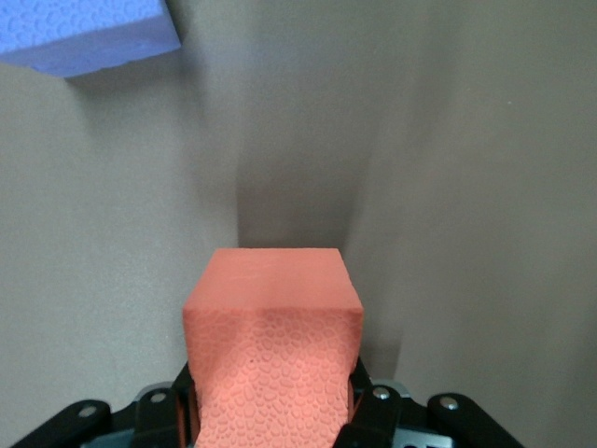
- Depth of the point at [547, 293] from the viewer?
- It's 26.6 centimetres away.
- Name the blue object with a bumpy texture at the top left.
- a textured block
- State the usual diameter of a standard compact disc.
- A standard compact disc is 12 centimetres across.
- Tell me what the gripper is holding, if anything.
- an orange-pink textured block
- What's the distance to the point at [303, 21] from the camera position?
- Roughly 18.1 centimetres.
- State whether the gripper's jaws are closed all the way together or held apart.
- held apart
